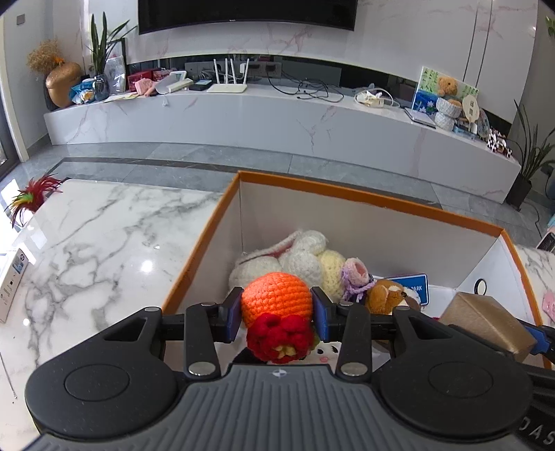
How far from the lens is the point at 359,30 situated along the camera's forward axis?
0.991m

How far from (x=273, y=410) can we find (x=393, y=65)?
1.535 metres

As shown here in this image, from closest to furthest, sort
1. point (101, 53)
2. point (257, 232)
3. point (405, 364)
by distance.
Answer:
point (405, 364) → point (257, 232) → point (101, 53)

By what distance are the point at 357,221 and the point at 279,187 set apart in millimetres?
81

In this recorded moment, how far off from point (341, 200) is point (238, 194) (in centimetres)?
9.6

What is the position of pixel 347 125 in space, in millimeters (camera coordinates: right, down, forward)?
(339, -520, 1168)

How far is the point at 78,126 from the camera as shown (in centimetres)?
134.5

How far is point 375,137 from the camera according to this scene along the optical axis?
117.9 cm

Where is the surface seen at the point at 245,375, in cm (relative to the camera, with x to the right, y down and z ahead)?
(-0.8, 3.7, 5.9)

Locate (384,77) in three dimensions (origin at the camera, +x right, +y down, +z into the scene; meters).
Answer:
(0.595, -0.868, 1.184)

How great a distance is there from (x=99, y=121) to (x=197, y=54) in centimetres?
78.9

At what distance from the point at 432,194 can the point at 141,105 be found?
1690 mm

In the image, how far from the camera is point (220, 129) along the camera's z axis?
1.286 metres

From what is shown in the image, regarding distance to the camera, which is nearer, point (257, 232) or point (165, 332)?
point (165, 332)

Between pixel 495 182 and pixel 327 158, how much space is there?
1.084m

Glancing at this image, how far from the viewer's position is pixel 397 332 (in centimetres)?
7.8

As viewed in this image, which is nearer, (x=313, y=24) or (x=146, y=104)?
(x=313, y=24)

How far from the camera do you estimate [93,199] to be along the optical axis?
37.3 cm

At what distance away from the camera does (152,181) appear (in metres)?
1.113

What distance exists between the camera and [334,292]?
0.218m

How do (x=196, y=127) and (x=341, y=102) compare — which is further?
(x=196, y=127)

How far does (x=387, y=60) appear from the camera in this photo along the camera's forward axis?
1077mm

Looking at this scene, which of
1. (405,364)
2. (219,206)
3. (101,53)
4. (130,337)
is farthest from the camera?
(101,53)
